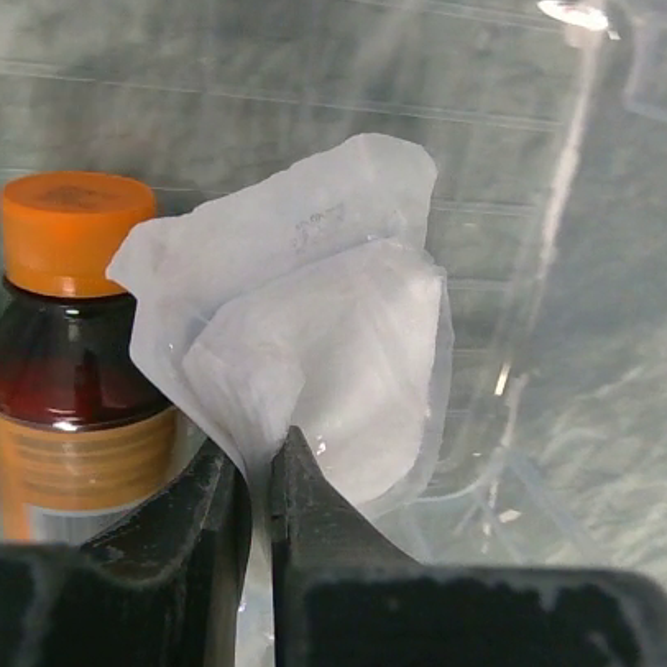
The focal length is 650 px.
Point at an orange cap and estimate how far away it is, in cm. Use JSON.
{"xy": [68, 222], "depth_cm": 11.9}
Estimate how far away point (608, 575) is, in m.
0.034
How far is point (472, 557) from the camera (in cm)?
24.3
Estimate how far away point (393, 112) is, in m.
0.150
